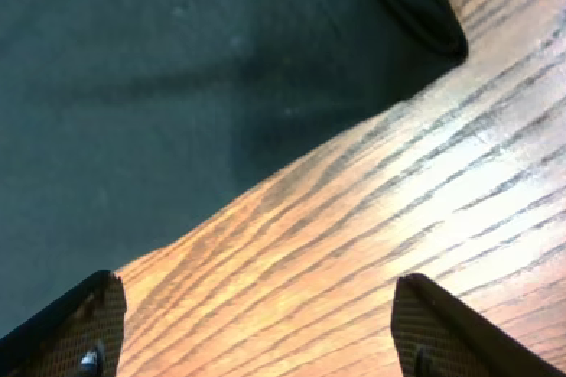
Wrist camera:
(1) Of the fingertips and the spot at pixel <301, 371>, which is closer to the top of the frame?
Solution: the fingertips
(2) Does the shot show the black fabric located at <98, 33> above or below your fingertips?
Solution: above
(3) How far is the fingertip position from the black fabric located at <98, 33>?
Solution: 90 mm
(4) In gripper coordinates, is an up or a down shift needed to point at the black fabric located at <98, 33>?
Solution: up
